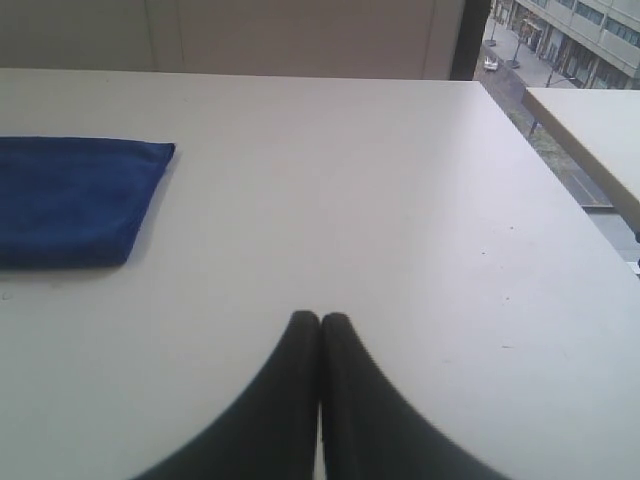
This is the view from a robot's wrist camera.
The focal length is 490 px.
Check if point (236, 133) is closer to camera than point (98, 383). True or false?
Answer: false
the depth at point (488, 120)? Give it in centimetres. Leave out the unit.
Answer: 60
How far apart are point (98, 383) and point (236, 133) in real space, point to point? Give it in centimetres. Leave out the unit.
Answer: 33
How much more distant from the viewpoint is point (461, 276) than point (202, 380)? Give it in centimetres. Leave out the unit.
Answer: 8
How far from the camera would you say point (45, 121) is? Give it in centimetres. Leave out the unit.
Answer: 56
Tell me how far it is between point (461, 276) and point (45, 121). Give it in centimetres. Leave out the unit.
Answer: 48
